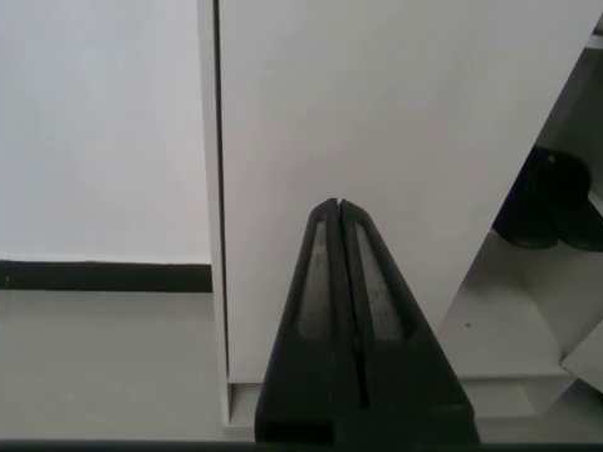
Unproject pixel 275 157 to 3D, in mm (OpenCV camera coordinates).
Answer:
(-19, -50, 302)

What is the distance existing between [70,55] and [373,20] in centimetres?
45.1

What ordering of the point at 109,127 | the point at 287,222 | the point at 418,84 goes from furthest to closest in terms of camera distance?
the point at 109,127, the point at 287,222, the point at 418,84

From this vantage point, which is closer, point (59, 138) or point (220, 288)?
point (220, 288)

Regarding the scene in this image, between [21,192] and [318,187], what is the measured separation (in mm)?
559

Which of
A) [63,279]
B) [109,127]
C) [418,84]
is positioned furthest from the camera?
[63,279]

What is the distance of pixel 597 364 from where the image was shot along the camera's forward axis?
1.832 feet

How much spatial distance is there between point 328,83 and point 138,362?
60.4 cm

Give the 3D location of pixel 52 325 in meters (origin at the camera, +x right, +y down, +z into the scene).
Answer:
(-0.439, 0.176, 0.721)

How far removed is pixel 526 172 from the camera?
53.4 cm

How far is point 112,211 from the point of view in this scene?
681 millimetres

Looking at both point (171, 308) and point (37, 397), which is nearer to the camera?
point (37, 397)

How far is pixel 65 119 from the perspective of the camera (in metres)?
0.583

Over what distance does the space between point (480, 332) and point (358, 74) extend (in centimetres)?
51.5

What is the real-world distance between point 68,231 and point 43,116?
20.8 centimetres

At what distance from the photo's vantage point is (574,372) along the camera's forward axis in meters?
0.585

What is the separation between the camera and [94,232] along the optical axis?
706mm

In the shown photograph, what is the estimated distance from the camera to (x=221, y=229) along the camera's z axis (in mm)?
337

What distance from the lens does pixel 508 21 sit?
26.0 centimetres

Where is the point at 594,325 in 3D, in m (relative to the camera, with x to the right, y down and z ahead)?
(0.408, 0.139, 0.562)

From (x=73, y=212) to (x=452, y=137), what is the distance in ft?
2.016

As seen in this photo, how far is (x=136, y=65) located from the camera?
0.544 m

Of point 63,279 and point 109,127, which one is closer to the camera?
point 109,127
